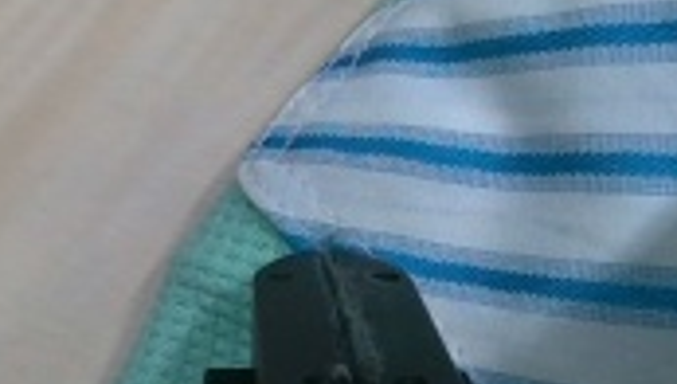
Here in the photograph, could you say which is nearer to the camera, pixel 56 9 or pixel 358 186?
pixel 358 186

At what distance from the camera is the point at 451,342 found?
0.11 metres

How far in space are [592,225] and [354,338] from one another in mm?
48

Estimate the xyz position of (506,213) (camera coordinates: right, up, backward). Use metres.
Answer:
(0.023, -0.003, -0.122)

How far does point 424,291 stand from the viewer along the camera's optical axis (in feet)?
0.38

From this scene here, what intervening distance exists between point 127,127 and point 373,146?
0.04 meters

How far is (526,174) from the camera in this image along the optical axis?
0.408 feet

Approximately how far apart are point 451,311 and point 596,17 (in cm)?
5.2

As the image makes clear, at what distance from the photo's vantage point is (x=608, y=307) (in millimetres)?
115

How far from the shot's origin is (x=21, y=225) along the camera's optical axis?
0.12 metres

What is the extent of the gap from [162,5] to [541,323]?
82 millimetres

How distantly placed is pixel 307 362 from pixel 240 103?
67 millimetres

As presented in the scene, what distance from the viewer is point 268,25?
0.480 ft

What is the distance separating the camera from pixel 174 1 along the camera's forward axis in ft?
0.48

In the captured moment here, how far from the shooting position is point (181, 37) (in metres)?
0.14

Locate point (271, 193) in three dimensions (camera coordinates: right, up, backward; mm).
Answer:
(-9, 0, -115)

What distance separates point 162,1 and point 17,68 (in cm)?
2.7

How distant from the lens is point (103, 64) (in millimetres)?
140

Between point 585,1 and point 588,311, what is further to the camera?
point 585,1

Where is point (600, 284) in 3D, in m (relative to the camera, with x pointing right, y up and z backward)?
(0.035, -0.013, -0.116)
